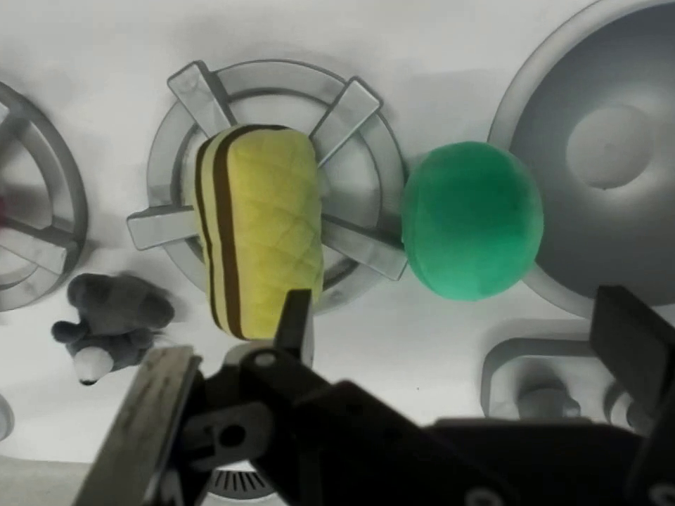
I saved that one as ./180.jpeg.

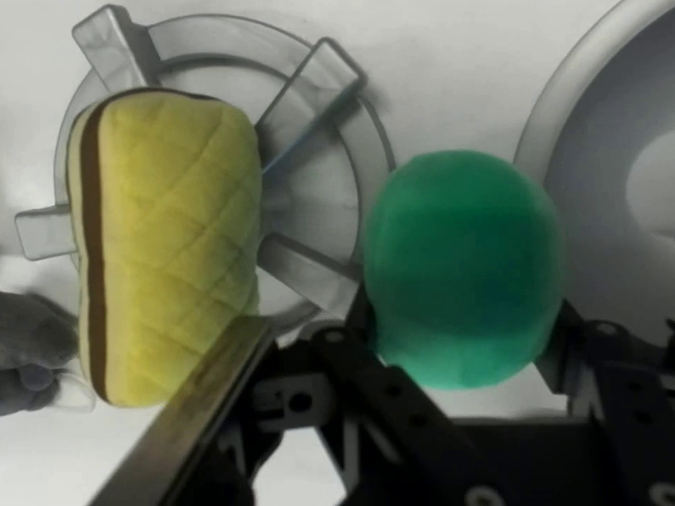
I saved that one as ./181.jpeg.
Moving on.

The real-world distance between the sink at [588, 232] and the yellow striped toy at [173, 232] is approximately 13.8 centimetres.
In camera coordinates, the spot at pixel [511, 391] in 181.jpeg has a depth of 19.8 centimetres.
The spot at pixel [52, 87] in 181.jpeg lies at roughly 20.9 centimetres from the camera.
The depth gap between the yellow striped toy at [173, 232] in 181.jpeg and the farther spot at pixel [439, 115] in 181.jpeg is 4.7 centimetres.
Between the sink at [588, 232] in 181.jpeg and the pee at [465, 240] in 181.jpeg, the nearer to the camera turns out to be the pee.
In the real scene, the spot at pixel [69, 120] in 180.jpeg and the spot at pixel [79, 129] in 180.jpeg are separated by 0.6 centimetres, point to point.
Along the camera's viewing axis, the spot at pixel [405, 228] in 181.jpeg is 13.1 centimetres out.
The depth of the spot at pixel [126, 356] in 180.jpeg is 28.3 centimetres.
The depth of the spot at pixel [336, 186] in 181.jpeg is 18.8 centimetres.
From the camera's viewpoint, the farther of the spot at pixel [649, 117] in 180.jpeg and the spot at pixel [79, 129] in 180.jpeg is the spot at pixel [79, 129] in 180.jpeg.
